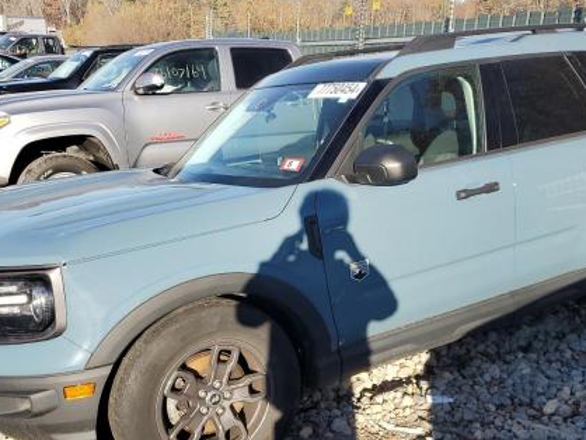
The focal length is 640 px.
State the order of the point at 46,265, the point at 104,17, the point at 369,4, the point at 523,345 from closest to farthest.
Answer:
1. the point at 46,265
2. the point at 523,345
3. the point at 369,4
4. the point at 104,17

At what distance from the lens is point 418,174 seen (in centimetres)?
309

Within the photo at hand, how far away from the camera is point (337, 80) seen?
3.43 metres

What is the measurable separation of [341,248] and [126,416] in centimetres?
114

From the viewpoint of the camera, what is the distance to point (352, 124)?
309 centimetres

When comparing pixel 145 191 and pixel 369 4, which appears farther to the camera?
pixel 369 4

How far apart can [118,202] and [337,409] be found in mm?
1618

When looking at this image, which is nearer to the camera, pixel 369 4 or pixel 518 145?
pixel 518 145

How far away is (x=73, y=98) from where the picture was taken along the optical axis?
6.82 meters

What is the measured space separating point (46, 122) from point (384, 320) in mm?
4687

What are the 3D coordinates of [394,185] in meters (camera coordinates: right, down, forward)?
(0.48, -0.16, 3.02)

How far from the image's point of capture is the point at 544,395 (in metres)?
3.56

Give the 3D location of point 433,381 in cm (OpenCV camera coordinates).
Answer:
(84, 97, 374)

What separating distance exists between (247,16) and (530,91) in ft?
76.8

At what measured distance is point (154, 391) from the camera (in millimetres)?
2610

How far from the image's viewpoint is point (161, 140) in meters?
7.12

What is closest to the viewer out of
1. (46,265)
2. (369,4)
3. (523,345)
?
(46,265)

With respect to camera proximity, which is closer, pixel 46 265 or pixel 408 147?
pixel 46 265

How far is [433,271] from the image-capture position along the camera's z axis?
3173mm

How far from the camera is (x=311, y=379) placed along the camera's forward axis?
2979 millimetres

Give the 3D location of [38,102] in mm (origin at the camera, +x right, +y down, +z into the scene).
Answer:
(-2520, -1162, 6657)

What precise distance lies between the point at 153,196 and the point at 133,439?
3.54ft

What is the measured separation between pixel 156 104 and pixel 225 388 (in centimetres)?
489
